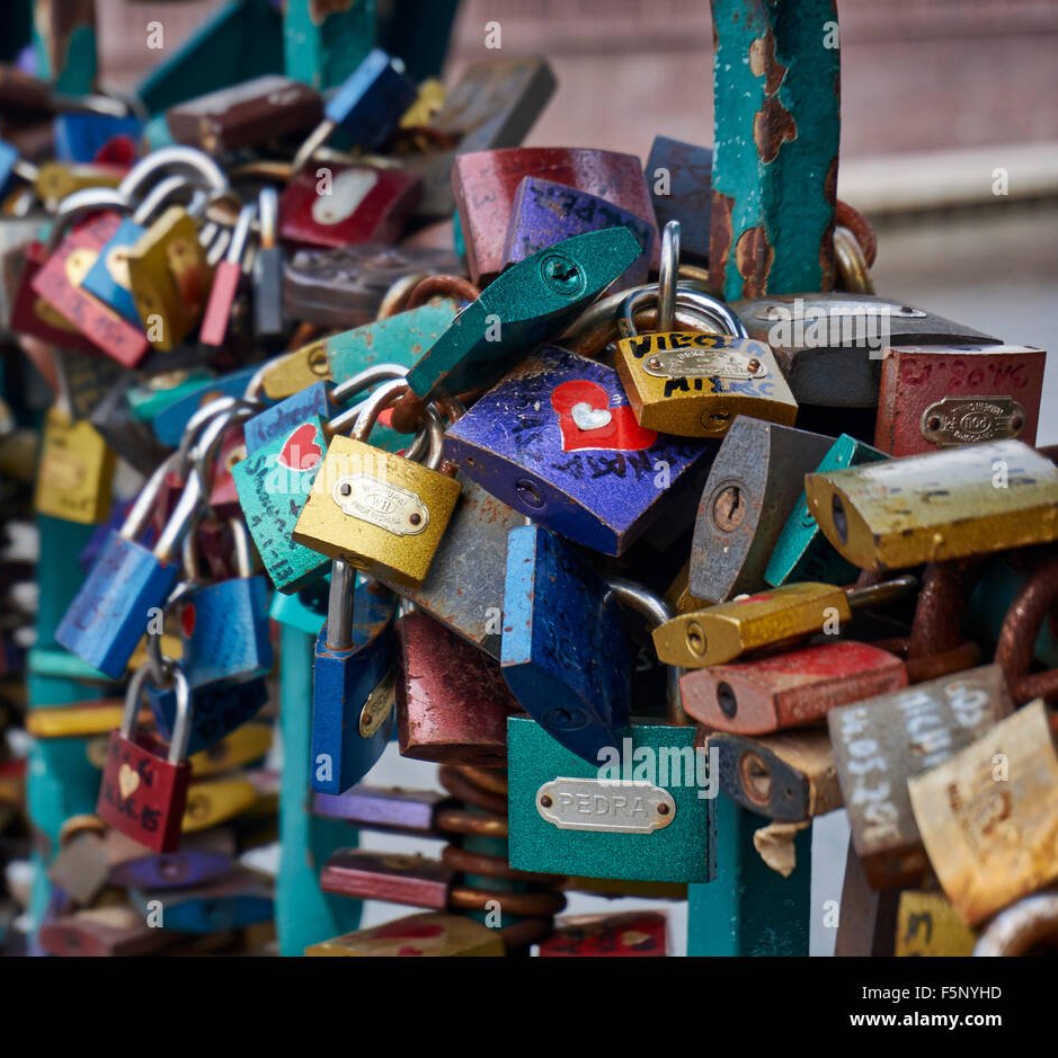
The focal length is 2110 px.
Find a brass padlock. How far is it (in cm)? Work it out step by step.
Position in the image: (379, 501)
Edge pixels: (371, 576), (392, 381)
Apparent size = √((392 - 371)² + (576 - 381)²) = 196 px
Actual size ≈ 5.1 cm
Depth = focal length · actual size / apparent size = 2110 · 5.1 / 196 = 54.9 cm
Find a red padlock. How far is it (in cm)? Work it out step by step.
Position in the image: (149, 771)
Edge pixels: (140, 843), (166, 663)
Apparent size = √((166 - 140)² + (843 - 663)²) = 182 px
Actual size ≈ 5.9 cm
Depth = focal length · actual size / apparent size = 2110 · 5.9 / 182 = 68.4 cm
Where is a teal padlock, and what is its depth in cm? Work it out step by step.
Position in the image: (612, 805)
Edge pixels: (509, 796), (712, 814)
Apparent size = √((712 - 509)² + (814 - 796)²) = 204 px
Actual size ≈ 5.3 cm
Depth = focal length · actual size / apparent size = 2110 · 5.3 / 204 = 54.8 cm
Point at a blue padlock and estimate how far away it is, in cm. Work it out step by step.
Position in the image: (565, 642)
Edge pixels: (530, 525), (594, 759)
Apparent size = √((594 - 530)² + (759 - 525)²) = 243 px
Actual size ≈ 6.0 cm
Depth = focal length · actual size / apparent size = 2110 · 6.0 / 243 = 52.1 cm
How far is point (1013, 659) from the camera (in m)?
0.474
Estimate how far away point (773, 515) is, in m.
0.515
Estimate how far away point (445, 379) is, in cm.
55.6
